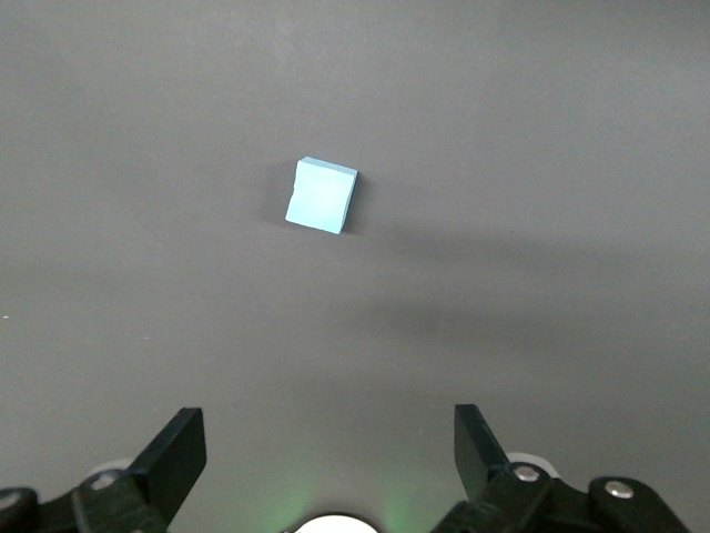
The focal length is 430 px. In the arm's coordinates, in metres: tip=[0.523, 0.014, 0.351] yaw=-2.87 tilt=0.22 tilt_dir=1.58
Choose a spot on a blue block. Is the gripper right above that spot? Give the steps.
Blue block: pixel (324, 183)
Going straight down, the gripper lands at: (366, 233)
Offset right in the picture ≈ -0.038 m
Offset up in the picture ≈ 0.066 m
Picture right, in the arm's axes = (cos(yaw), sin(yaw)) = (cos(-2.87), sin(-2.87)) = (-0.963, -0.268)
Picture up, in the arm's axes = (-sin(yaw), cos(yaw)) = (0.268, -0.963)
Move = offset right × picture right + offset up × picture up = -0.038 × (-0.963, -0.268) + 0.066 × (0.268, -0.963) = (0.054, -0.053) m
New position = tip + move = (0.523, 0.014) + (0.054, -0.053) = (0.577, -0.039) m
Distance to move = √(0.054² + (-0.053)²) = 0.076 m
Lined up (within 0.02 m)? 0.076 ≥ 0.02, so no
